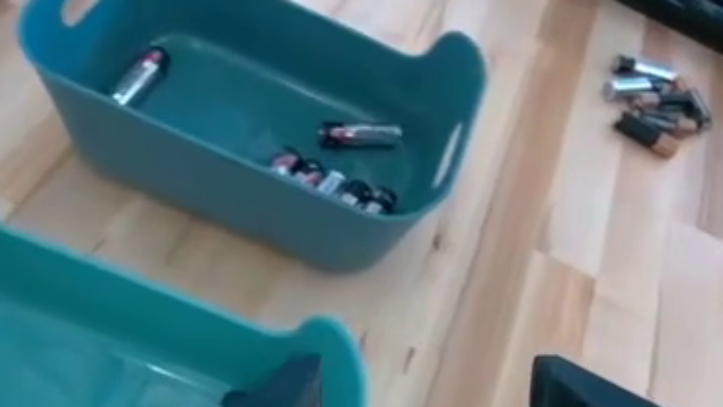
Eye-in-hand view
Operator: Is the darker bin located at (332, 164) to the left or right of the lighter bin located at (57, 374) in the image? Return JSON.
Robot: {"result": "right"}
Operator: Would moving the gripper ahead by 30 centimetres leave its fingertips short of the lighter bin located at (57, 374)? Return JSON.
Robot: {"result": false}
